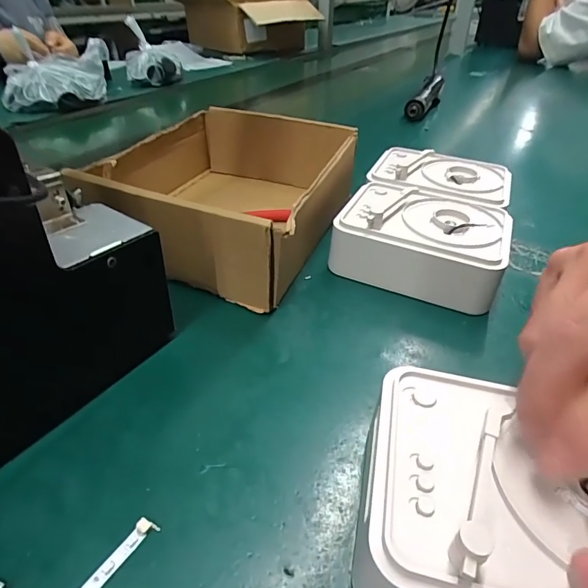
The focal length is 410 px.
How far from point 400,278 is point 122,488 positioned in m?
0.221

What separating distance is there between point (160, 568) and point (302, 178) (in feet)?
1.209

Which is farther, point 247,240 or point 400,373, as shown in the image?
point 247,240

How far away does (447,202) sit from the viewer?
0.346 meters

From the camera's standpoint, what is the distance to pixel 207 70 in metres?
1.081

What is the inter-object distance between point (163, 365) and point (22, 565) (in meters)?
0.110

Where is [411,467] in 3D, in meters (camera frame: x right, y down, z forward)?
(0.046, 0.068, 0.163)

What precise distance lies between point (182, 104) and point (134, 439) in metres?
0.894

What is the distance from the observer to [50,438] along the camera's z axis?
0.687 ft

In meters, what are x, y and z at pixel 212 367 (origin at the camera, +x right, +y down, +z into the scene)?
(-0.050, 0.045, 0.252)

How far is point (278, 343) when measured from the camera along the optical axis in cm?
27.1

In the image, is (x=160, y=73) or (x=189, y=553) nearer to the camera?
(x=189, y=553)

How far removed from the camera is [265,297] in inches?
11.10

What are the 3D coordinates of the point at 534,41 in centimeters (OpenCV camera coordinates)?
(65.1, -68.3, 112.1)

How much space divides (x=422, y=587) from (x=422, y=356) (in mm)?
152

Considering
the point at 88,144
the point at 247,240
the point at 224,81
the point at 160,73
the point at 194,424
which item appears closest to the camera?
the point at 194,424

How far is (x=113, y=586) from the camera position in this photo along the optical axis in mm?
161

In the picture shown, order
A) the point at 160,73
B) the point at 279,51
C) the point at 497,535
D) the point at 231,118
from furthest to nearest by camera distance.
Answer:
1. the point at 279,51
2. the point at 160,73
3. the point at 231,118
4. the point at 497,535

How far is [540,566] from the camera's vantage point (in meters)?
0.137

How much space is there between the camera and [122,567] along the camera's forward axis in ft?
0.545

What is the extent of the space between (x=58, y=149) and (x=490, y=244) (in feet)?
2.485

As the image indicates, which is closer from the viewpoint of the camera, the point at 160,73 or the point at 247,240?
the point at 247,240

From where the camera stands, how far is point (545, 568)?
0.137 metres
